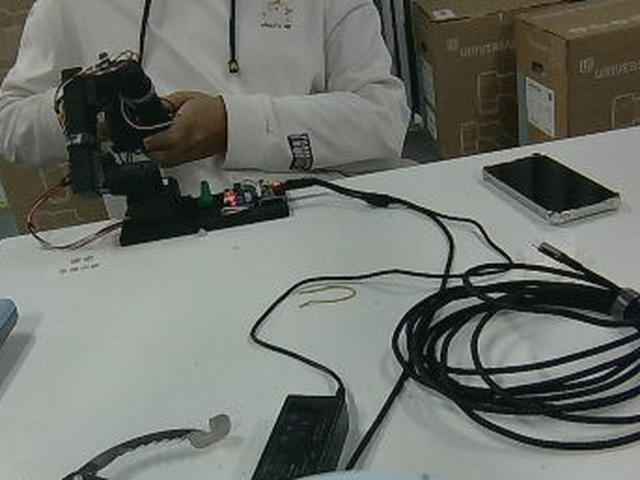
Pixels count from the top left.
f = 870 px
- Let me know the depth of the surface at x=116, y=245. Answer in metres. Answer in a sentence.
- From where the picture was taken, the surface at x=116, y=245 is about 0.996 metres away.
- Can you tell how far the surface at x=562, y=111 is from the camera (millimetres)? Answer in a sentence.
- The range from the camera to the surface at x=562, y=111 is 2562 millimetres.
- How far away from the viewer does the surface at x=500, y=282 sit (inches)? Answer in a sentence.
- From the viewpoint of this photo, the surface at x=500, y=282 is 29.7 inches away.
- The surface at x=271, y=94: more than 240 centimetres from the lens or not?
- No
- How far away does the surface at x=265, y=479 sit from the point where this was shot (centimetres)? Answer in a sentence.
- Measured from the camera, the surface at x=265, y=479 is 55.1 centimetres away.
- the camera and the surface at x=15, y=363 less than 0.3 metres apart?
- No
